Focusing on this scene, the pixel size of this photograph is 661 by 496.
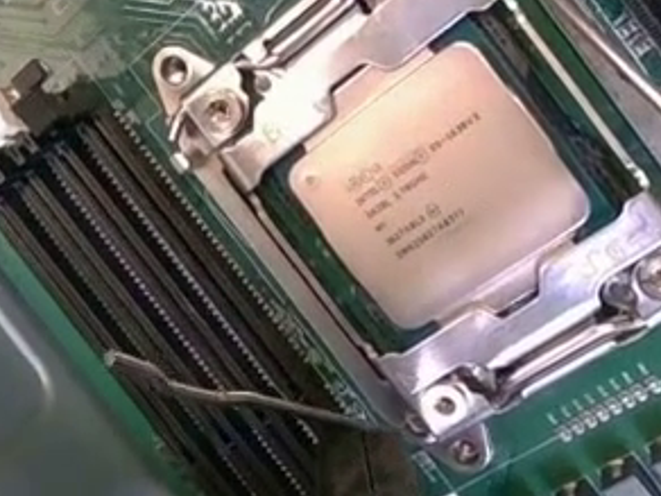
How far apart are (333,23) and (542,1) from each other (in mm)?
35

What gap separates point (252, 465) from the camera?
192 millimetres

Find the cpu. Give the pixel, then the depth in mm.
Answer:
(442, 184), 158 mm

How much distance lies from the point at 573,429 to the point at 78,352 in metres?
0.105

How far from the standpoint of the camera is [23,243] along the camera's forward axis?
18.8cm

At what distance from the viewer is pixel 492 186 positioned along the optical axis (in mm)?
156

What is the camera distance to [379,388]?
179 millimetres

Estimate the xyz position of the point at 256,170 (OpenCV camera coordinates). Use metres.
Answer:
(-0.014, -0.014, 0.165)

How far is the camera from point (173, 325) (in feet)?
0.614

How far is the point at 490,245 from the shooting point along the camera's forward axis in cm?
15.9

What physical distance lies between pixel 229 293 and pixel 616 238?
0.245 ft

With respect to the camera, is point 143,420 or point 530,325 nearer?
point 530,325

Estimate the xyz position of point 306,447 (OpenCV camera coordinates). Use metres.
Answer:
(-0.005, 0.041, 0.187)

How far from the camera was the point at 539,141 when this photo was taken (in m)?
0.152

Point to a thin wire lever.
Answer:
(229,397)

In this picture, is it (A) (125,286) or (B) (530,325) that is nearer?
(B) (530,325)

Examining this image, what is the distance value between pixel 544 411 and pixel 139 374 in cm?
8.4

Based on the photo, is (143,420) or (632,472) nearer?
(632,472)

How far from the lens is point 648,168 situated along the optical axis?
0.154 meters
